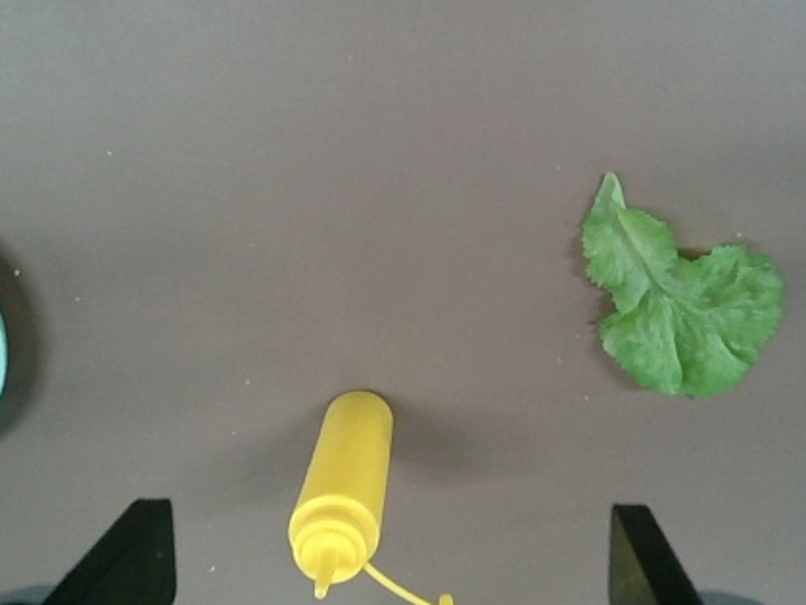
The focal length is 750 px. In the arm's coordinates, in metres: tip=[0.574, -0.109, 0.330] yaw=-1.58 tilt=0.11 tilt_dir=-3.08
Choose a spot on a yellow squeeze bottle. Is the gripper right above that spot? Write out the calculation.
Yellow squeeze bottle: pixel (338, 515)
Going straight down, the gripper lands at: (421, 227)
Gap right in the picture ≈ -0.043 m
Gap up in the picture ≈ -0.122 m
Picture right, in the arm's axes = (cos(yaw), sin(yaw)) = (cos(-1.58), sin(-1.58)) = (-0.009, -1.000)
Picture up, in the arm's axes = (-sin(yaw), cos(yaw)) = (1.000, -0.009)
Move = gap right × picture right + gap up × picture up = -0.043 × (-0.009, -1.000) + (-0.122) × (1.000, -0.009) = (-0.122, 0.044) m
Target = tip + move = (0.574, -0.109) + (-0.122, 0.044) = (0.452, -0.065) m
Length of the move = √((-0.122)² + 0.044²) = 0.130 m
Lined up (within 0.02 m)? 0.130 ≥ 0.02, so no
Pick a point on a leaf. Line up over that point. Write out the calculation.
Leaf: pixel (687, 329)
Going straight down, the gripper lands at: (421, 227)
Gap right in the picture ≈ 0.176 m
Gap up in the picture ≈ -0.069 m
Picture right, in the arm's axes = (cos(yaw), sin(yaw)) = (cos(-1.58), sin(-1.58)) = (-0.009, -1.000)
Picture up, in the arm's axes = (-sin(yaw), cos(yaw)) = (1.000, -0.009)
Move = gap right × picture right + gap up × picture up = 0.176 × (-0.009, -1.000) + (-0.069) × (1.000, -0.009) = (-0.071, -0.175) m
Target = tip + move = (0.574, -0.109) + (-0.071, -0.175) = (0.503, -0.284) m
Length of the move = √((-0.071)² + (-0.175)²) = 0.189 m
Lined up before moving (within 0.02 m)? 0.189 ≥ 0.02, so no
